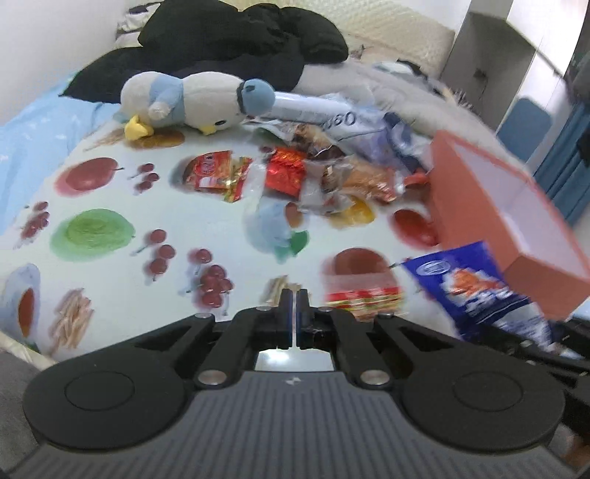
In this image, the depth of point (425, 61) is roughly 1.574 m.
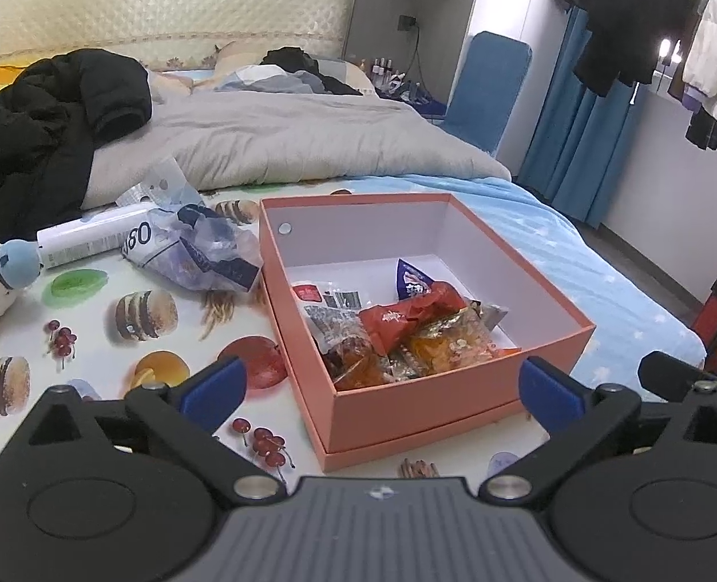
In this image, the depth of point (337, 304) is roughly 0.488 m.
